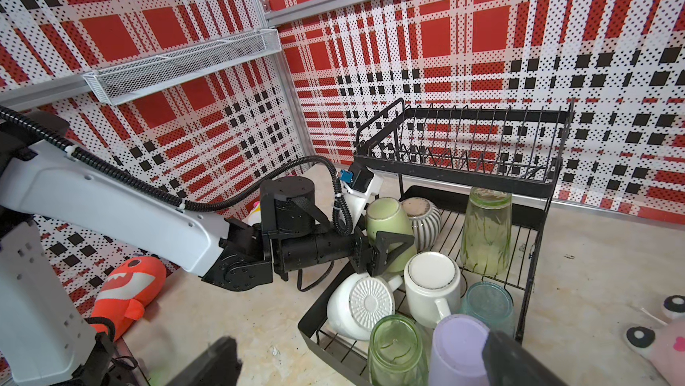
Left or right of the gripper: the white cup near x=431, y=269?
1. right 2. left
1

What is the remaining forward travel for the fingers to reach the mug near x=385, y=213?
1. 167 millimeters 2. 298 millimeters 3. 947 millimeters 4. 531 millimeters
2

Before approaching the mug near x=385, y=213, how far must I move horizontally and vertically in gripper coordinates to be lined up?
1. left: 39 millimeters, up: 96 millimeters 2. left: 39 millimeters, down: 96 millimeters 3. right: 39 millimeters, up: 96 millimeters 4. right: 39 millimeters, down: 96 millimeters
4

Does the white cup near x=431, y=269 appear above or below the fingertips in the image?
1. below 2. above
2

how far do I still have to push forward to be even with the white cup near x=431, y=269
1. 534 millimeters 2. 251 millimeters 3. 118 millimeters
2

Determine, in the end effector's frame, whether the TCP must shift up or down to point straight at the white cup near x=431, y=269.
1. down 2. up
1

